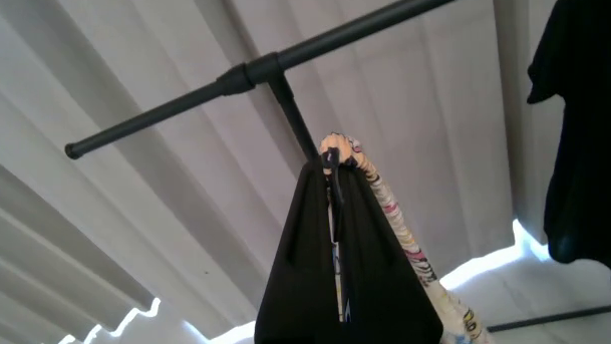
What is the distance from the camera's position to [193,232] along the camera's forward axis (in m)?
1.072

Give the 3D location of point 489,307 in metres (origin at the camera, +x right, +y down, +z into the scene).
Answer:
(0.631, 0.467, 1.117)

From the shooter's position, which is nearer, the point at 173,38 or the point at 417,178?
the point at 173,38

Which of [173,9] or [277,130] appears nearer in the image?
[173,9]

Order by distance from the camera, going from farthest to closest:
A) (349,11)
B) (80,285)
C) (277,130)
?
1. (80,285)
2. (277,130)
3. (349,11)

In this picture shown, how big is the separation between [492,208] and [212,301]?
112.2cm

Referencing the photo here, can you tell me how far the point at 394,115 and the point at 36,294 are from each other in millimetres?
1665

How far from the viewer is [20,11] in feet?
2.193

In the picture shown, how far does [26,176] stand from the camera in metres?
0.904

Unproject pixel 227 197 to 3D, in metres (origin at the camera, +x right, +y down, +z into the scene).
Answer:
(-0.243, 0.078, 1.008)

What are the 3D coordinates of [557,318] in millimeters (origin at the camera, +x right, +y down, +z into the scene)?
(799, 465, 1032)

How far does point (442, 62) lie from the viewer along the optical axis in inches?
29.45

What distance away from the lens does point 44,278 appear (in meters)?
1.329

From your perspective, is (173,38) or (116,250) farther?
(116,250)

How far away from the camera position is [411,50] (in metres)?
0.726

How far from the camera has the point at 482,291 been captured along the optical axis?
3.779 feet

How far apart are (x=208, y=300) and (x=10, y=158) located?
0.830 meters

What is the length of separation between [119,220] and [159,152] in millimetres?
307

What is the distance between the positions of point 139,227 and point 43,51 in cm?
55.3

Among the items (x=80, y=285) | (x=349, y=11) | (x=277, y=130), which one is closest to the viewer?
(x=349, y=11)

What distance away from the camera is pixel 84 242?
122.4 cm

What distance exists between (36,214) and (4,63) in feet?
2.097

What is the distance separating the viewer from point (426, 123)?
0.851 m
